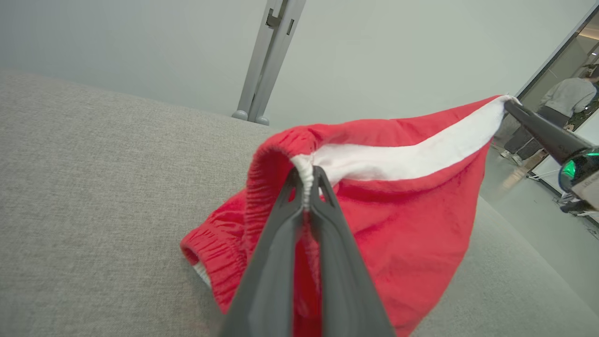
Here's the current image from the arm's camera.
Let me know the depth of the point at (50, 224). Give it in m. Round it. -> 0.13 m.
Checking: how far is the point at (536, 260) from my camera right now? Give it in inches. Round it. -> 16 in.
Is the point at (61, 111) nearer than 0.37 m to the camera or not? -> Yes.
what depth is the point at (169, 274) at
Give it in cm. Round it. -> 14 cm.
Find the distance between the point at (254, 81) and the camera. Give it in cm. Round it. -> 59 cm.
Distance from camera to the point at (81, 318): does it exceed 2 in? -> Yes.
